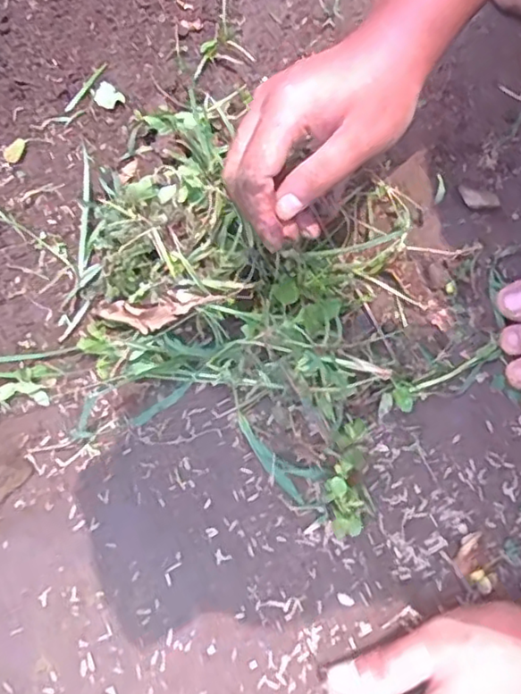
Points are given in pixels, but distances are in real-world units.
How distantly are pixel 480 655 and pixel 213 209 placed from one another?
0.975 feet

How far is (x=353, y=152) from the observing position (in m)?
0.326

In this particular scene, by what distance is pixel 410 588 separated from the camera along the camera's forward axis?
41.5 centimetres

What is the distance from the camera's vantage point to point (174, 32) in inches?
20.36

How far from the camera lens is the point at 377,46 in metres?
0.323

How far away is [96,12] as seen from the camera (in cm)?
52.6

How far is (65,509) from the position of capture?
1.379ft

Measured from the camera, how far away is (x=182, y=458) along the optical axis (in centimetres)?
42.8

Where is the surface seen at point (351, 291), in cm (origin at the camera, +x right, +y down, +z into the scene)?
(6.7, -4.4, 44.9)

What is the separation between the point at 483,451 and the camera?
43.7cm

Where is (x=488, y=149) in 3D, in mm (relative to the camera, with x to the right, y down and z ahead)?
(194, -169, 496)

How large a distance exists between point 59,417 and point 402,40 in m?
0.330

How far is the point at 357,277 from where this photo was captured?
449mm

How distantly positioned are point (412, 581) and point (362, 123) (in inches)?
11.07

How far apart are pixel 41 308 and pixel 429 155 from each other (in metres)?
0.331

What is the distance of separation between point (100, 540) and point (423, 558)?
7.86 inches

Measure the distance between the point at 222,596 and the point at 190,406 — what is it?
113 millimetres

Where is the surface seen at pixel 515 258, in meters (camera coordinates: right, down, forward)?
(0.198, -0.071, 0.470)
